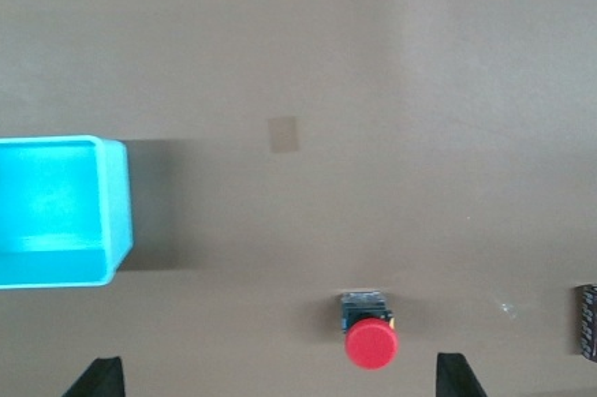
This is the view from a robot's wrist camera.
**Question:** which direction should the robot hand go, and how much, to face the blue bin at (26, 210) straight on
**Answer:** left: 0.234 m, up: 0.002 m

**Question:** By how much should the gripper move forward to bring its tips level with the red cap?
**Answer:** 0.209 m

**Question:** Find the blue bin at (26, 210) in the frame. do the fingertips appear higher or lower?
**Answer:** lower

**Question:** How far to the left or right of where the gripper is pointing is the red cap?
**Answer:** right: 0.050 m

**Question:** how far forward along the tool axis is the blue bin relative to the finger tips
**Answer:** 0.278 m

